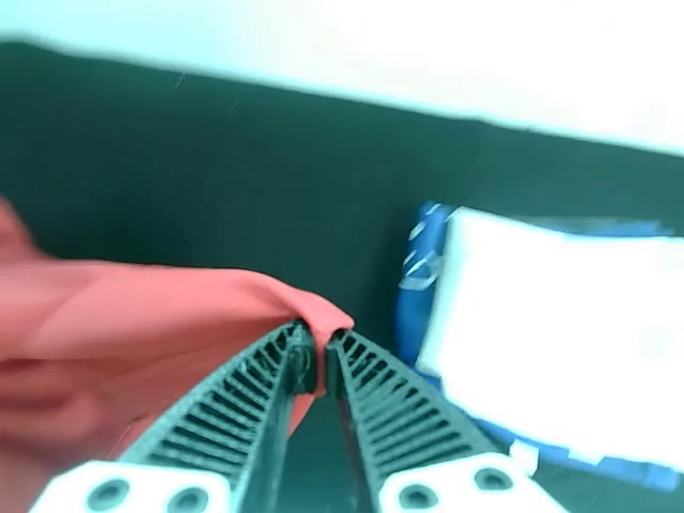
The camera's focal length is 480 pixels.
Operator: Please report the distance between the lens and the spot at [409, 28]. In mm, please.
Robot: Roughly 410 mm
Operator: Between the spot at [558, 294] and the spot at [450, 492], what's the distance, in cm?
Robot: Roughly 24.1 cm
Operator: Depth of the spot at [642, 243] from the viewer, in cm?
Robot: Roughly 31.3 cm
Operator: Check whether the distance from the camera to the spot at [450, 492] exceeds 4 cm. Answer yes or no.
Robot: Yes
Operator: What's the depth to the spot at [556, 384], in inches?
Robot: Roughly 10.6 in
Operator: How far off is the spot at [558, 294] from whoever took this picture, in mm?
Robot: Roughly 290 mm
